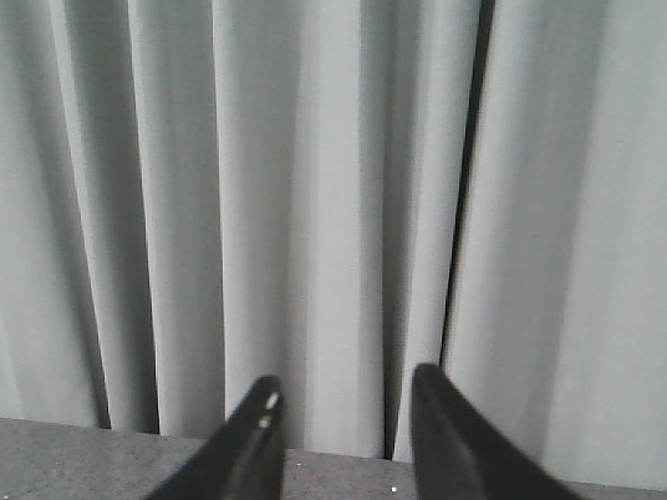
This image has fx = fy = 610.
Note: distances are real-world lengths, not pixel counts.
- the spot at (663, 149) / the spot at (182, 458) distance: 582 millimeters
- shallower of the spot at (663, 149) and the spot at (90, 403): the spot at (663, 149)
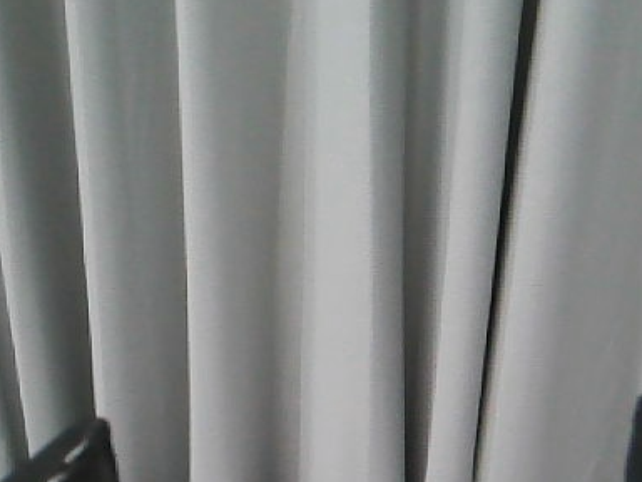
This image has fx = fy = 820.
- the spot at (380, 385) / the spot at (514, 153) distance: 210 millimeters
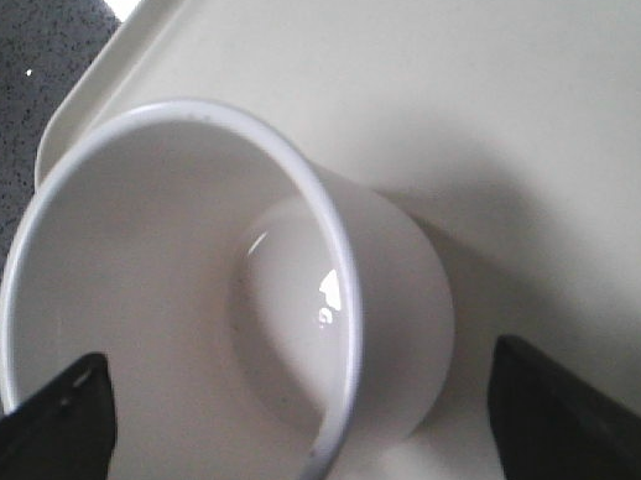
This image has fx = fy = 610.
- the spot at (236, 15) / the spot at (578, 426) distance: 201 millimeters
